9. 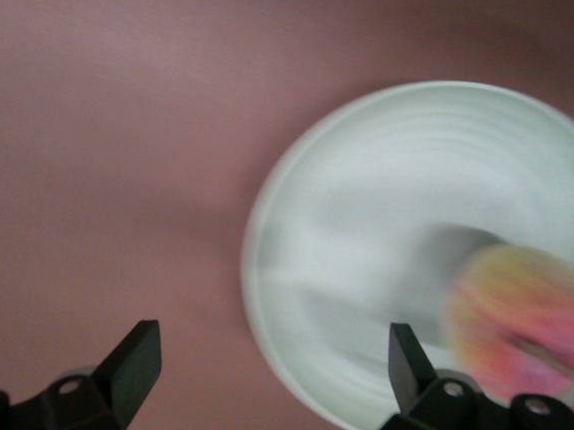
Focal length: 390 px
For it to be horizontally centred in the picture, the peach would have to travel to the left.
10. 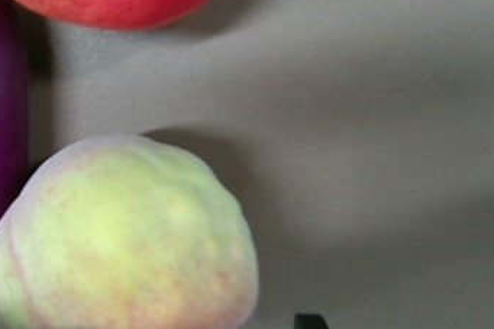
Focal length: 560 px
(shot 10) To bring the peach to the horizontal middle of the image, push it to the right.
